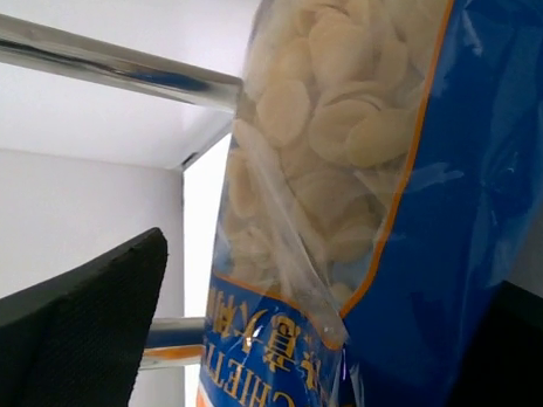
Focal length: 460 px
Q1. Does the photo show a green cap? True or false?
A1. False.

Q2. Where in the image can you see a silver shelf leg? Answer 'NOT_FOUND' if you can't see it.
A2. (80,56)

